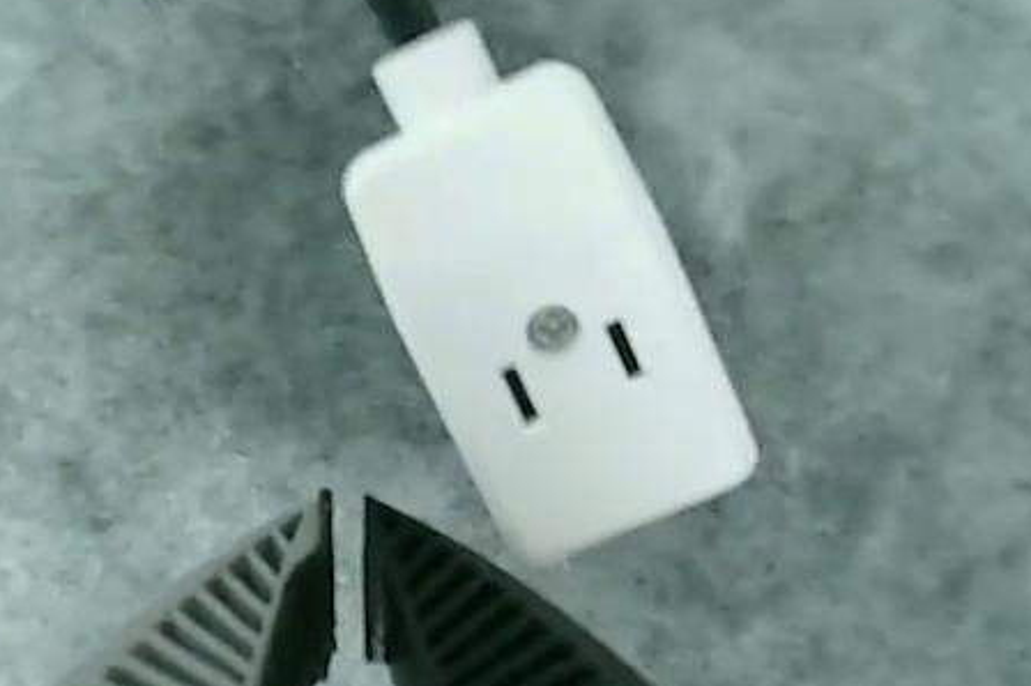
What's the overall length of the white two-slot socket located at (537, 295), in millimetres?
56mm
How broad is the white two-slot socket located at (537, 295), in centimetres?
2.9cm
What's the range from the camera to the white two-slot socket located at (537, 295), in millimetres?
108mm
